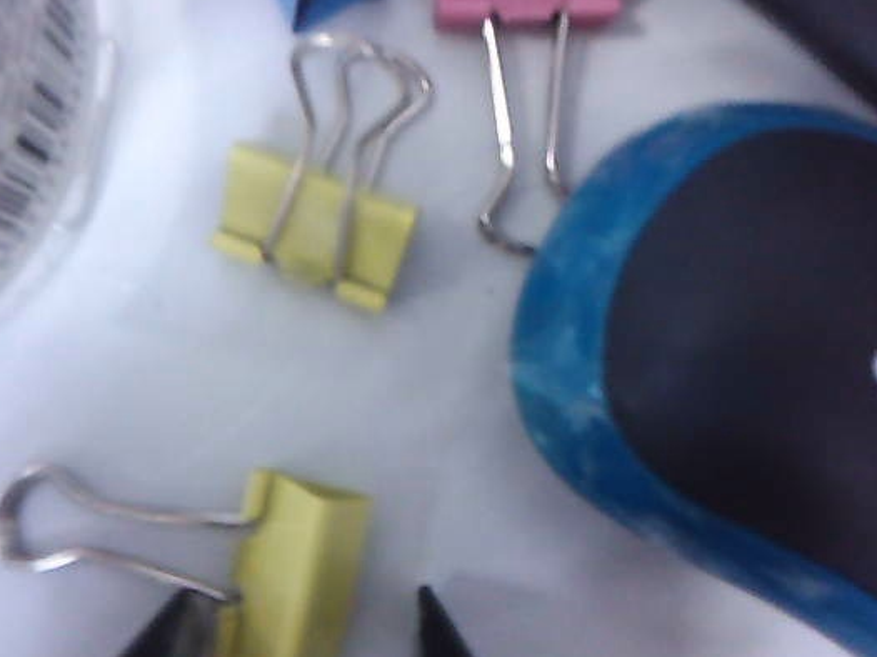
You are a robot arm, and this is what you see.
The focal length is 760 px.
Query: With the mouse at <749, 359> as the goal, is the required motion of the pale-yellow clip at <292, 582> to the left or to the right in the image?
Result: Right.
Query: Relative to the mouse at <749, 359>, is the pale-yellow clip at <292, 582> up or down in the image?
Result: Down.
